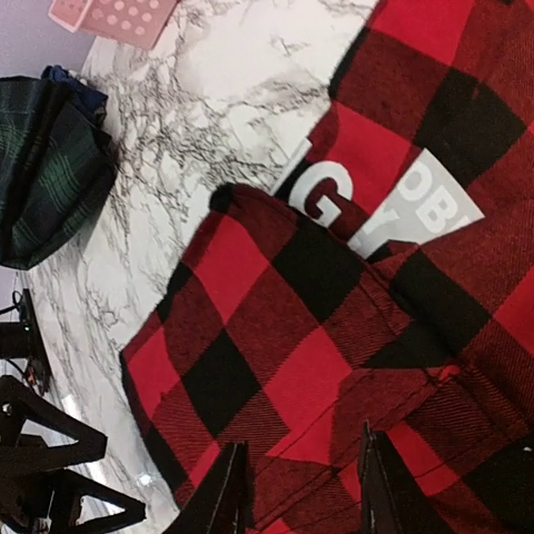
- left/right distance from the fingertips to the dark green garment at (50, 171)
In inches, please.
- Left by 9.4 inches
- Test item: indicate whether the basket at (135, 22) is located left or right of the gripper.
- Left
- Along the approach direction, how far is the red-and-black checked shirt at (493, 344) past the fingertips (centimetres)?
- Around 2.5 centimetres
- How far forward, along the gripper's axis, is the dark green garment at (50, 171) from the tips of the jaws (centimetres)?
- Around 27.1 centimetres
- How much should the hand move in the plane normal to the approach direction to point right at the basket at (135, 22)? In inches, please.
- Left by 5.6 inches; up by 6.4 inches
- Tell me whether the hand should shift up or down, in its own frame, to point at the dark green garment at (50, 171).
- Up
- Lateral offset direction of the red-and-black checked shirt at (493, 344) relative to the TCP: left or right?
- Right
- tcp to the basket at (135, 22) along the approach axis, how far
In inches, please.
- Around 11.6 inches
